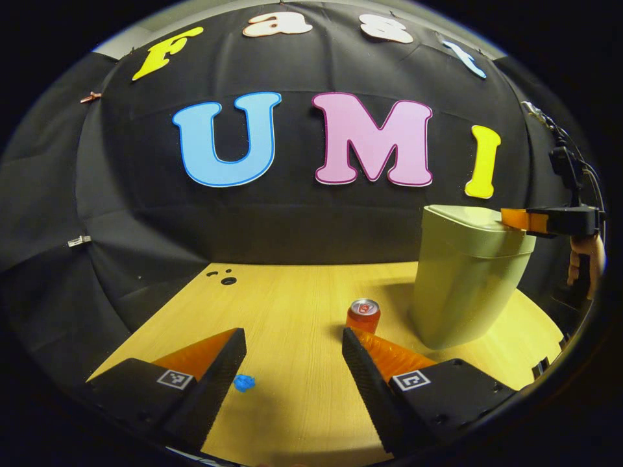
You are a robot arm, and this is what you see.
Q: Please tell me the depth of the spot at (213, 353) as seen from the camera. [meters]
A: 0.095 m
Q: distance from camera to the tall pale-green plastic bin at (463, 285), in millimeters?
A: 250 mm
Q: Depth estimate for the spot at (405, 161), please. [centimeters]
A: 53.0 cm
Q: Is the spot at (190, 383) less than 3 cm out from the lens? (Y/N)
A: N
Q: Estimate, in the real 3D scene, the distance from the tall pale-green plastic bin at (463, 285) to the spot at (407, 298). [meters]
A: 0.301 m
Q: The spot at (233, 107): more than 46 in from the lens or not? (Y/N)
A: N
